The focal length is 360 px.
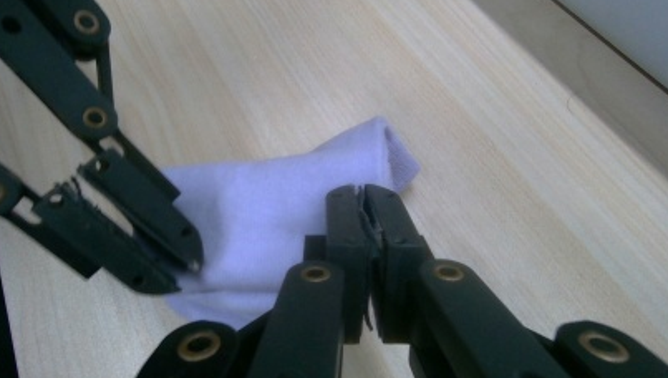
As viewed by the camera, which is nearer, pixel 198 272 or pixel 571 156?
pixel 198 272

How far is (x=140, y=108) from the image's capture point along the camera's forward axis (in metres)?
0.16

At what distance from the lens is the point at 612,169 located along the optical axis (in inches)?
5.45

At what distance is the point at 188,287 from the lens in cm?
10.4

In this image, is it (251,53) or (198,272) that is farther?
(251,53)

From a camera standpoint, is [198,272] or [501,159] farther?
[501,159]

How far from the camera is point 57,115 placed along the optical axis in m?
0.08

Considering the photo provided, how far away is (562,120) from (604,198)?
3.5 cm

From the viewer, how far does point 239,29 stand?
0.573 feet

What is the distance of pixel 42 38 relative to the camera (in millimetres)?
78

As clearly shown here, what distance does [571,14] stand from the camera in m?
0.17

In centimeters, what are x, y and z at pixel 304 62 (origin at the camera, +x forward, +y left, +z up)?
(16.5, 1.4, 5.8)

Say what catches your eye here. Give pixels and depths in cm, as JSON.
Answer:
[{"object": "cloth", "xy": [274, 206], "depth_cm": 9.6}]

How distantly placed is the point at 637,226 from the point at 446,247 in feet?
0.22

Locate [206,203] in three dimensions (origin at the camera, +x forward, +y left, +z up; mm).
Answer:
(101, 36, -4)

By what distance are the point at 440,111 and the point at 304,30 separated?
0.08m

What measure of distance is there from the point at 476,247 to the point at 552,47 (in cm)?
10.2

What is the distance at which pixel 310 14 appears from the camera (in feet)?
0.58
